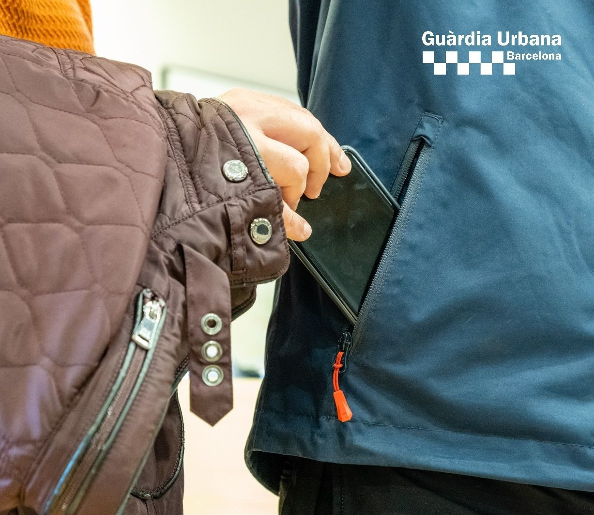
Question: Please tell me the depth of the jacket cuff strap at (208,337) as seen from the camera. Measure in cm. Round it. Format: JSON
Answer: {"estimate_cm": 51}

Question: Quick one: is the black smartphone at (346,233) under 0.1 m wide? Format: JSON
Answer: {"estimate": true}

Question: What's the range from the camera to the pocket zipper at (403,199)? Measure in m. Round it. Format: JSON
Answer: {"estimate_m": 0.63}

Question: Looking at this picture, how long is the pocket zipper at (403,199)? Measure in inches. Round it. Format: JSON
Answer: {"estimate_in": 8}

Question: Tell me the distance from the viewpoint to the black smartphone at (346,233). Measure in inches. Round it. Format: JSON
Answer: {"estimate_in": 25}

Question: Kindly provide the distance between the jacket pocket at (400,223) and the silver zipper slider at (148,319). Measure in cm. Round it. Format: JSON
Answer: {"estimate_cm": 22}

